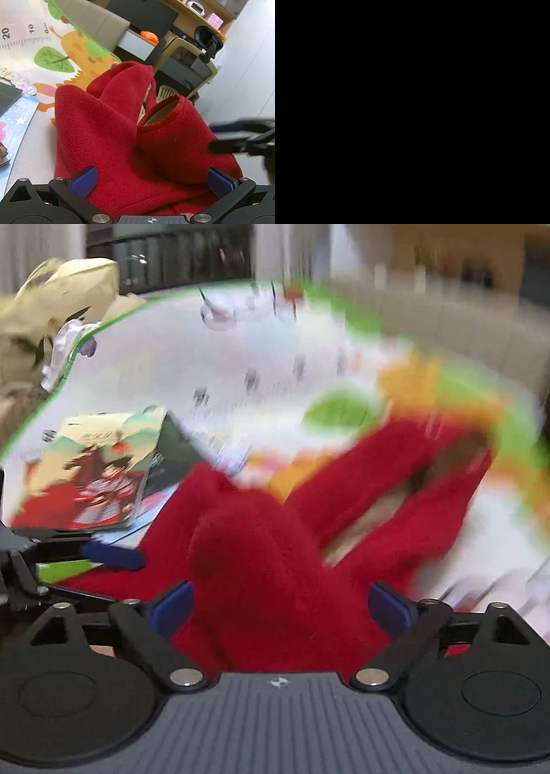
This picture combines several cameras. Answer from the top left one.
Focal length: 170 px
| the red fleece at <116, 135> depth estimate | 19.1 cm |
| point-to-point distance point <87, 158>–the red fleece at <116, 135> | 4.6 cm |
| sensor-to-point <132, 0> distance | 153.1 cm |
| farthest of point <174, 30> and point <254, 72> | point <174, 30> |
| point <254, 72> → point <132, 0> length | 135.1 cm |
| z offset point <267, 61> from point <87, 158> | 79.7 cm |
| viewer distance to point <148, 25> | 163.3 cm |
